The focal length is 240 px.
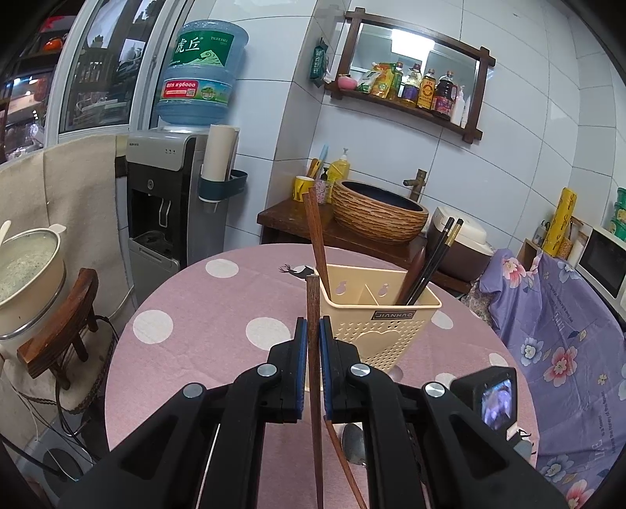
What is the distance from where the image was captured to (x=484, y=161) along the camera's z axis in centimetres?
88.4

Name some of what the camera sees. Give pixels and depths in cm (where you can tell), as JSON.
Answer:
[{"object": "woven basin", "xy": [380, 212], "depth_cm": 73.0}, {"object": "flowered purple cloth", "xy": [560, 341]}, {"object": "beige perforated utensil holder", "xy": [387, 333], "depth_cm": 24.4}, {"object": "wooden stool", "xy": [63, 325]}, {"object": "pot", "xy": [27, 274]}, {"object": "brown wooden chopstick", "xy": [313, 352]}]

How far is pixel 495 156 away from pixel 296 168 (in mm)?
1005

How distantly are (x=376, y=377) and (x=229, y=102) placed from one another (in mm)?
971

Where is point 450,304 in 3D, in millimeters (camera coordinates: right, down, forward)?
(365, 110, 560)

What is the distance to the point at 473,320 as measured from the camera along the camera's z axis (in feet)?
1.673

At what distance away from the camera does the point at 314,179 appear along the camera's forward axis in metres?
1.096

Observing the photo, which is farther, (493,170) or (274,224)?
(493,170)

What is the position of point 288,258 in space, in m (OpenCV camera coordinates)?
(-0.059, -0.010, 0.578)

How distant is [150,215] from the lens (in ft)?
2.425

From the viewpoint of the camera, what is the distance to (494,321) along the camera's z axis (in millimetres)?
655

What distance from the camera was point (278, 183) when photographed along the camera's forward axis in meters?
0.898

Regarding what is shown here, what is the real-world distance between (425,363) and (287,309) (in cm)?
26.5

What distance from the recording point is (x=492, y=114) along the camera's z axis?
0.760m

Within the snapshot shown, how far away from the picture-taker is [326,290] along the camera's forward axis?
25.4cm

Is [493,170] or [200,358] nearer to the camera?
[200,358]

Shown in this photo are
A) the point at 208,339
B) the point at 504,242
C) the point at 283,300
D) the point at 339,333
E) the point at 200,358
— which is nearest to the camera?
the point at 339,333

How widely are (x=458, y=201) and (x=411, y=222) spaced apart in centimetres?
50.7
